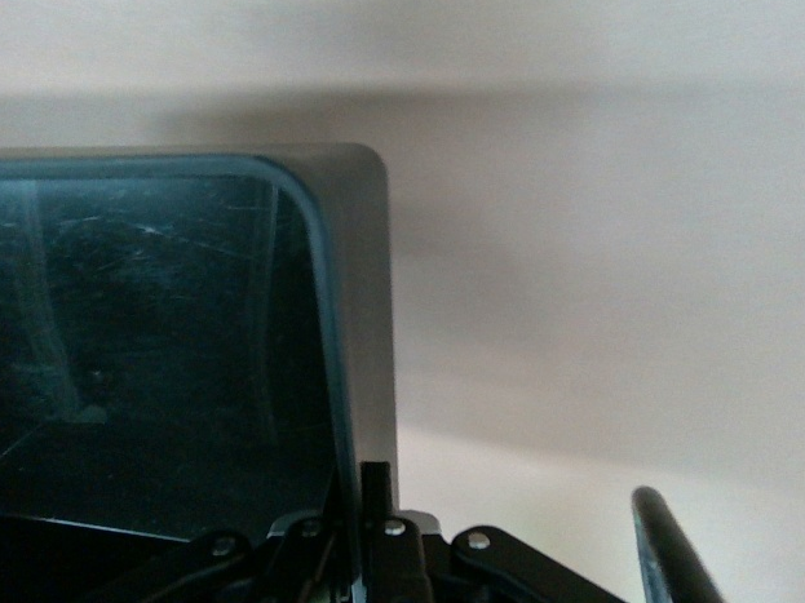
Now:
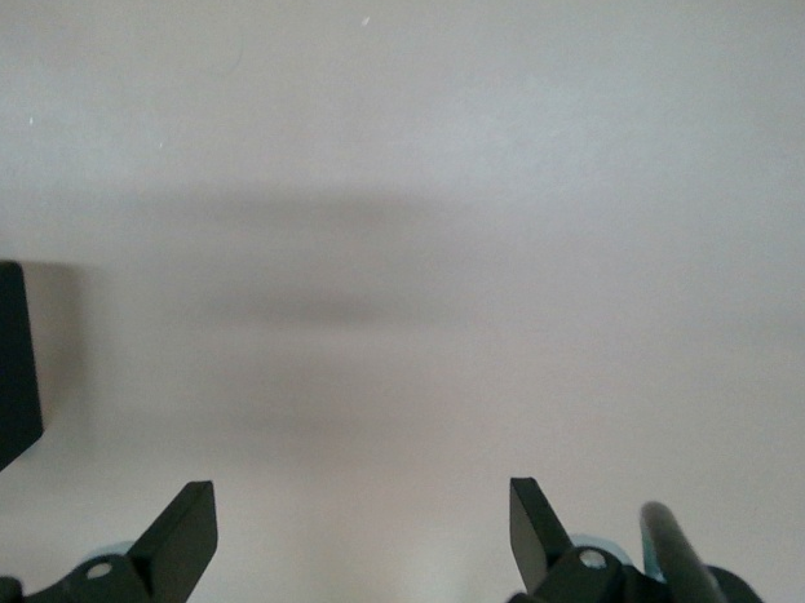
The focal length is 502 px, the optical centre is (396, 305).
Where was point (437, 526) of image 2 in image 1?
[740, 533]
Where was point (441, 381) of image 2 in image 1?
out of view
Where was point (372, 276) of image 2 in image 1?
[749, 127]
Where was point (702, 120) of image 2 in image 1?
out of view
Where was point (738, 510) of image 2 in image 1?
out of view
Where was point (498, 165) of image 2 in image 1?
out of view
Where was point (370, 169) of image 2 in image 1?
out of view
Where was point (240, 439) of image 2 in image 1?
[441, 388]
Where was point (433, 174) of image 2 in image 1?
out of view
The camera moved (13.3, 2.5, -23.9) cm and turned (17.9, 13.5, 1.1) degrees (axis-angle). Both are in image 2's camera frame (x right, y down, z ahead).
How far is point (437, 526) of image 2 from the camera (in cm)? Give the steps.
Same point in image 1: (740, 533)
Lens distortion: small
Corrected for the turn = (740, 533) rotated by (-17.9, -13.5, -1.1) degrees = (642, 703)
Disparity in x = 642 − 437 = 205 px
Pixels from centre = 642 − 396 = 246 px
Depth = (focal length × move right − pixels from centre × move ahead) ÷ disparity = (502 × 13.3 − 246 × (-23.9)) ÷ 205 = (6676.6 − (-5879.4)) ÷ 205 = 12556 ÷ 205 = 61.2 cm
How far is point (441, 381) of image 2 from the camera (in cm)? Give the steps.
Same point in image 1: out of view, so can't triangulate
Depth ≈ 55.4 cm
